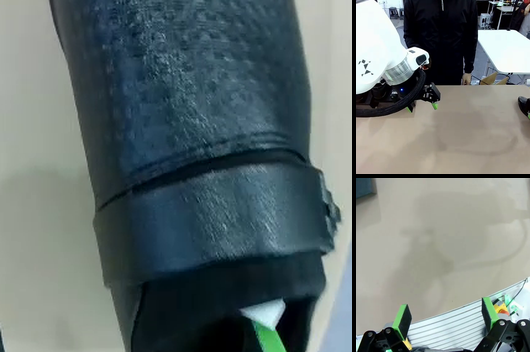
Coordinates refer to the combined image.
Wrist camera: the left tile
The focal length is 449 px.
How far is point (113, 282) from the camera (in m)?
0.126
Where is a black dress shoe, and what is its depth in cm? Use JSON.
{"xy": [185, 131], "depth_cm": 10.9}
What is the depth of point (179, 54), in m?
0.110
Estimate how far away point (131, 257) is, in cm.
11.5
